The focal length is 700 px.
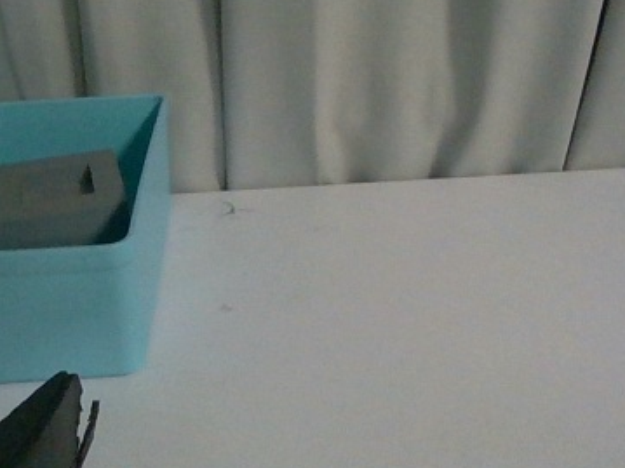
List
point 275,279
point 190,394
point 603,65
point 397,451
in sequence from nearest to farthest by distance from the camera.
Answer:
point 397,451, point 190,394, point 275,279, point 603,65

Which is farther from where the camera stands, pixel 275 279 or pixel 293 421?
pixel 275 279

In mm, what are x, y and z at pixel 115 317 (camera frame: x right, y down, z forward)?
(-115, 49, 402)

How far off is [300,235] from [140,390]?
0.201 metres

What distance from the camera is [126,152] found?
585mm

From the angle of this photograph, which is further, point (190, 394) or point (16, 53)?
point (16, 53)

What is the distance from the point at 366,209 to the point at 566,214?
0.558 feet

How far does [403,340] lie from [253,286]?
12.0 centimetres

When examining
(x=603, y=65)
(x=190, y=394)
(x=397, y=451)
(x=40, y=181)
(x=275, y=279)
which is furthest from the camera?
(x=603, y=65)

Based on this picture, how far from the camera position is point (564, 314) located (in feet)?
1.617

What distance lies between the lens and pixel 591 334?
1.554ft

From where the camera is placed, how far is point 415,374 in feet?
1.442

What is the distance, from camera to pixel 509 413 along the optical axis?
414 millimetres

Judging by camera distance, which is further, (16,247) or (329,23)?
(329,23)

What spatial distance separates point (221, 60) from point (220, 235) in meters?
0.149

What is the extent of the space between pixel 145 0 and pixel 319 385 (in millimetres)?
325

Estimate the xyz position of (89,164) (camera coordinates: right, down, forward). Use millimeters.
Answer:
(-163, -51, 499)

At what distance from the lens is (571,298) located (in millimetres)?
508

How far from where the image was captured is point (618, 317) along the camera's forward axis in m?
0.490

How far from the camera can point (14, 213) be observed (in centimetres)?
43.9

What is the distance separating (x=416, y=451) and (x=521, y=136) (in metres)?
0.358

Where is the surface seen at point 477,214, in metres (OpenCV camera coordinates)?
(0.141, -0.017, 0.602)

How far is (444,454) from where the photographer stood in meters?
0.387
